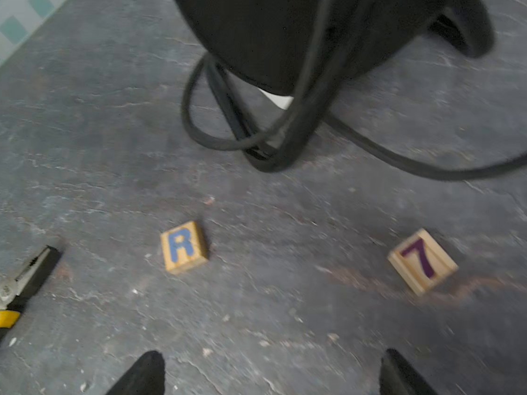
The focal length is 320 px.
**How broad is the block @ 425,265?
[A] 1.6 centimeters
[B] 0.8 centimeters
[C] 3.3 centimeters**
[C] 3.3 centimeters

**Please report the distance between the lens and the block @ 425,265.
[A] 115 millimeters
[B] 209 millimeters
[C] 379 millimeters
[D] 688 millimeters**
[B] 209 millimeters

